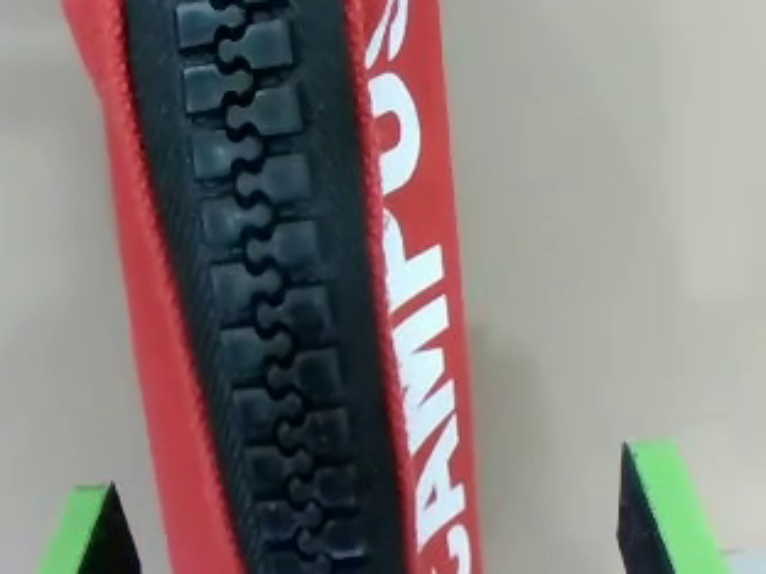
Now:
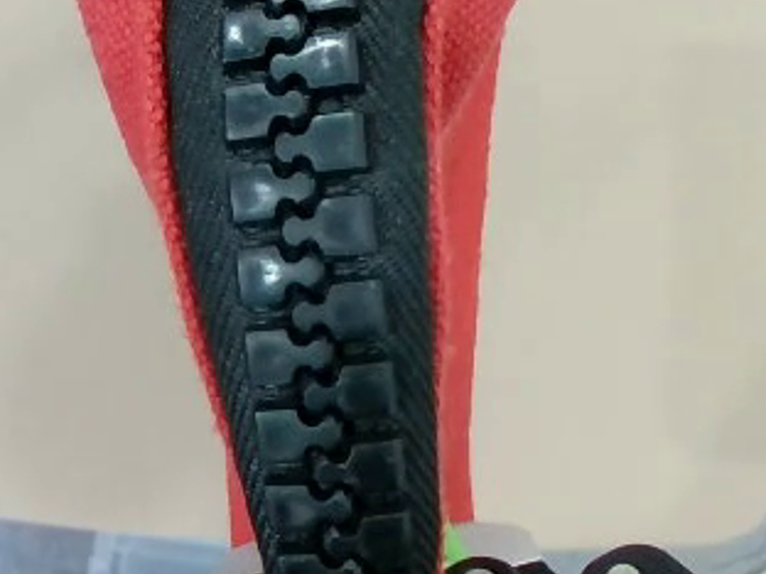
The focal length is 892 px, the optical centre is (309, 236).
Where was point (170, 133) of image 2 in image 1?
on the gripper
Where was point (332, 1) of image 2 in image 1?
moved
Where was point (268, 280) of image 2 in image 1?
moved
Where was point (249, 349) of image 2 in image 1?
on the gripper
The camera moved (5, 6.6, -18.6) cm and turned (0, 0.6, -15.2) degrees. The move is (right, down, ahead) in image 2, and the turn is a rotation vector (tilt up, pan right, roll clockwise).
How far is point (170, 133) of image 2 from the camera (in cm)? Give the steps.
In image 1: it moves with the camera, so can't triangulate
Estimated depth ≈ 8.5 cm
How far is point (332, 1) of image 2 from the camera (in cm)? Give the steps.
In image 1: it moved, so can't triangulate
Estimated depth ≈ 7.4 cm
